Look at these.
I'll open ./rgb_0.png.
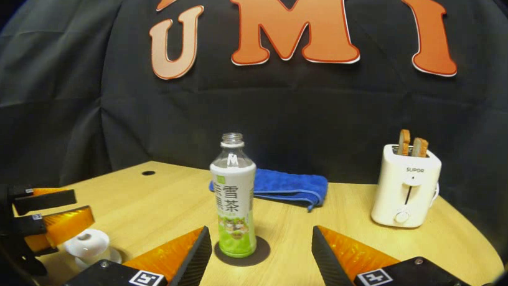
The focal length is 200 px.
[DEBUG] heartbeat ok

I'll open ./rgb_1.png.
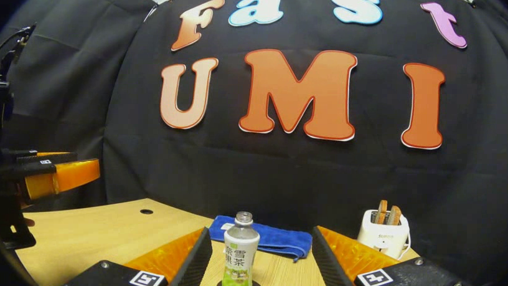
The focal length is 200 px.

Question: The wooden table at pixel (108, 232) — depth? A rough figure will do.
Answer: approx. 436 millimetres

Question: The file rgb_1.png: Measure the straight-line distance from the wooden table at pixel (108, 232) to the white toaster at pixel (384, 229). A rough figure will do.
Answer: approx. 752 millimetres

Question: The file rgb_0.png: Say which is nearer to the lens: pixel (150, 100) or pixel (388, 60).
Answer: pixel (388, 60)

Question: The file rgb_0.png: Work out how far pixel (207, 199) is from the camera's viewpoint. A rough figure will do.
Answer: approx. 485 millimetres

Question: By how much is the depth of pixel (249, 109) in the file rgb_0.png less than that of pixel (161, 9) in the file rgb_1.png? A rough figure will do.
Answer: 431 millimetres

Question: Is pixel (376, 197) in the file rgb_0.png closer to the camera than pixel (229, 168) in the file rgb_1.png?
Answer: yes

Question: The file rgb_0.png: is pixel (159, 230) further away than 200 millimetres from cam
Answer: yes

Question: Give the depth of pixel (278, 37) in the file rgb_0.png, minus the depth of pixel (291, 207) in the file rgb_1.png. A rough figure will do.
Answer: -121 millimetres

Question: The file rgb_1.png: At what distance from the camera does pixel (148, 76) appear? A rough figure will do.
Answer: approx. 865 millimetres

